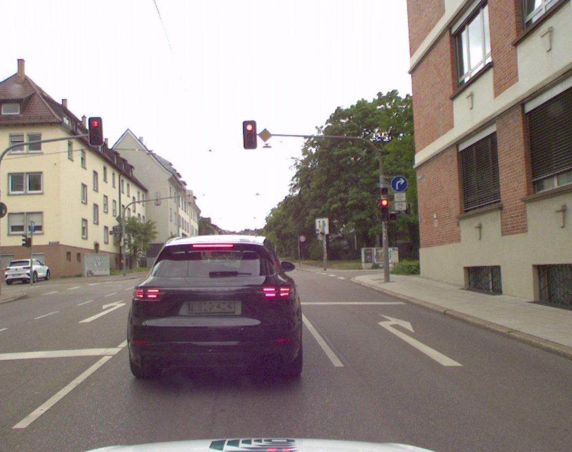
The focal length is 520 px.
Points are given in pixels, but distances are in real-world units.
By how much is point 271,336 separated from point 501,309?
23.6ft

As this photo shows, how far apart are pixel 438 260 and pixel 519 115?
662 cm

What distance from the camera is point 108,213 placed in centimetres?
4896

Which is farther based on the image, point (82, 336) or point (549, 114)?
point (549, 114)

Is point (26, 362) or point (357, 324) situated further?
point (357, 324)

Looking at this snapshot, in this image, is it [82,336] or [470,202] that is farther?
[470,202]

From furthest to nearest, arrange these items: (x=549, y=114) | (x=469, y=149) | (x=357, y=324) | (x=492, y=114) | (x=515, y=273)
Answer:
(x=469, y=149) > (x=492, y=114) > (x=515, y=273) > (x=549, y=114) > (x=357, y=324)

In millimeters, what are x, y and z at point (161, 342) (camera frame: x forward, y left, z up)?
(5301, 1313, -1200)

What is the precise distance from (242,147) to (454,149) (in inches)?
287

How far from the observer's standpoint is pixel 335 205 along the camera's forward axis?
135ft

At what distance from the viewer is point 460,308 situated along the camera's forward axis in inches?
452

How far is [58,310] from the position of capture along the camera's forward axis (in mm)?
13665

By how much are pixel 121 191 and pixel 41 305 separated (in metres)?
41.0

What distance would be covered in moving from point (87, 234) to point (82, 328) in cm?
3507

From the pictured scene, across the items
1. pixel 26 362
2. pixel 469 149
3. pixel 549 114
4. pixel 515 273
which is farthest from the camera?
pixel 469 149

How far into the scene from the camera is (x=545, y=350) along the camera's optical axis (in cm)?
767

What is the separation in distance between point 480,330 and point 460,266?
24.6 feet

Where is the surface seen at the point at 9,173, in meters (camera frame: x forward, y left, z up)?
(36.25, 20.00, 3.69)

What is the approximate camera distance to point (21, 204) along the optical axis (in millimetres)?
36254

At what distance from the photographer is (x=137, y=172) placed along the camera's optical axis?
223 feet

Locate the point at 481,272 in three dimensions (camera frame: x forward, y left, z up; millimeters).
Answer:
(15653, -5565, -1347)

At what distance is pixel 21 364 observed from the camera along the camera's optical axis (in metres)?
6.81

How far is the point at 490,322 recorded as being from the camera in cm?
972
